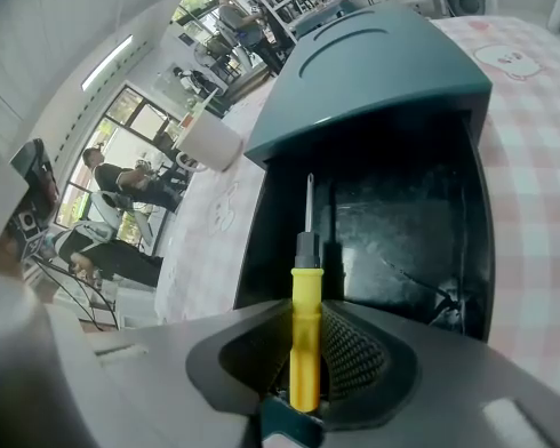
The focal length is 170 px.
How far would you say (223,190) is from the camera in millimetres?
293

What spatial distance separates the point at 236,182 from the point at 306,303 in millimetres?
224

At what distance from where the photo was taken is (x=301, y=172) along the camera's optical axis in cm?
13.4

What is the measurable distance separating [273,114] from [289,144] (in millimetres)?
36

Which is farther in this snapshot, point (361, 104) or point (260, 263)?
point (260, 263)

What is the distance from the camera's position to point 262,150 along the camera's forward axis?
11.5 centimetres

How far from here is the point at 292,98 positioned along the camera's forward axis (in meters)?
0.110

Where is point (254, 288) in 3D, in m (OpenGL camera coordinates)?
(-0.018, -0.044, -0.117)

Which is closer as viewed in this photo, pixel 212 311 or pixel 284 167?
pixel 284 167

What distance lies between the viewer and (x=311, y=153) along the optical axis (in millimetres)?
108

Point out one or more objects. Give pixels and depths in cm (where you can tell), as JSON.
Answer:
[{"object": "screwdriver", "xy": [304, 308], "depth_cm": 10.1}, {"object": "cup", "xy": [213, 141], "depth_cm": 26.8}, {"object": "teal lid", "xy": [370, 79], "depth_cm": 6.9}, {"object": "open black container", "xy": [405, 239]}]

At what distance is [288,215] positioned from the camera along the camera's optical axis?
5.30 inches

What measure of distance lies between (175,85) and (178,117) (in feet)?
2.784

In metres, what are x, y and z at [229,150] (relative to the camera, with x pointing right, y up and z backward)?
(-0.092, 0.128, -0.292)

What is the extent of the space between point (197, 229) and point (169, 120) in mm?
5525

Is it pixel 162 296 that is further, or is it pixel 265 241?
pixel 162 296

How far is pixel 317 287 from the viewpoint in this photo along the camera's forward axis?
4.07 inches

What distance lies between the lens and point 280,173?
0.425 ft
